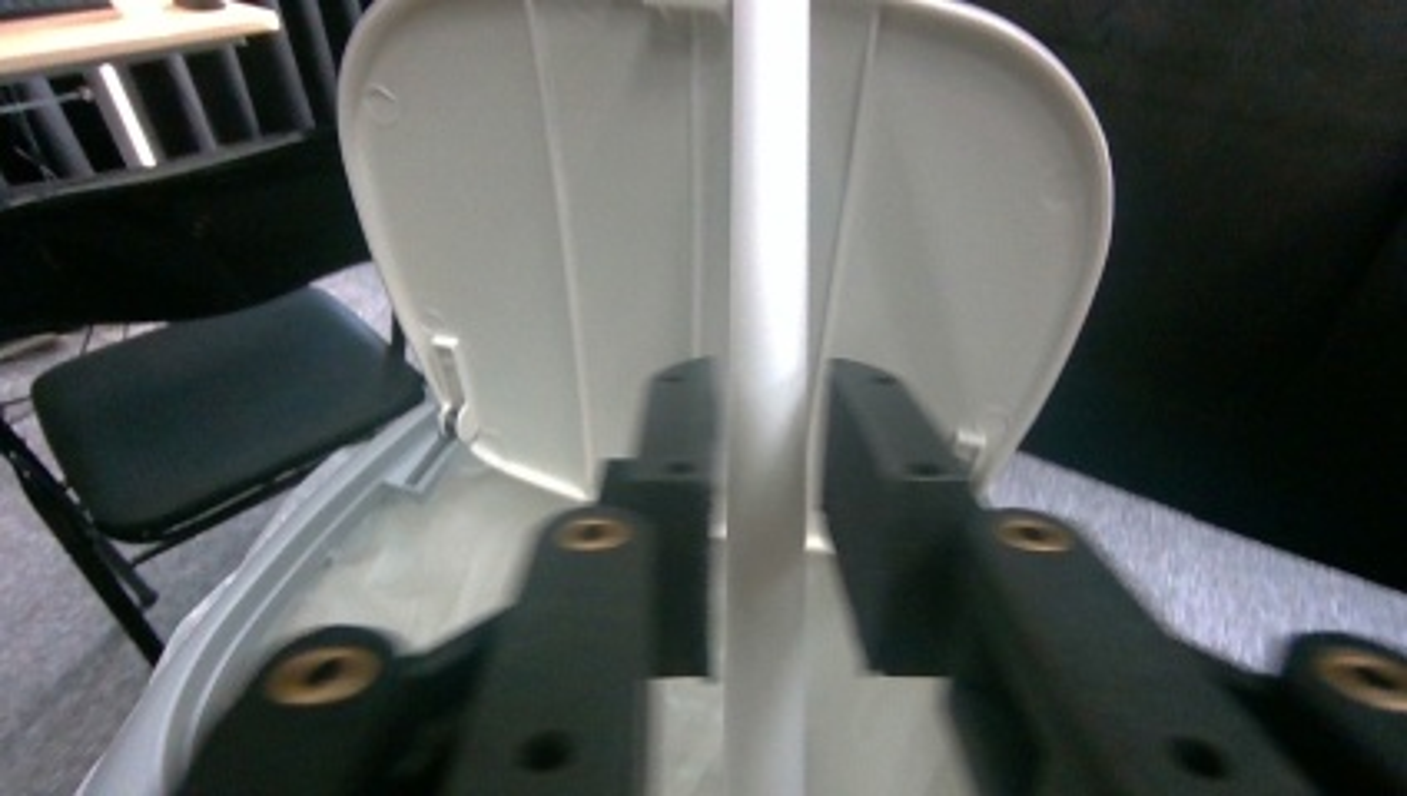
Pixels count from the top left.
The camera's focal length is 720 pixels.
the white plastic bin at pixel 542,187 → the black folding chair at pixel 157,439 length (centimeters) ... 84.6
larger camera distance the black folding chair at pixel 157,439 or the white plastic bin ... black folding chair
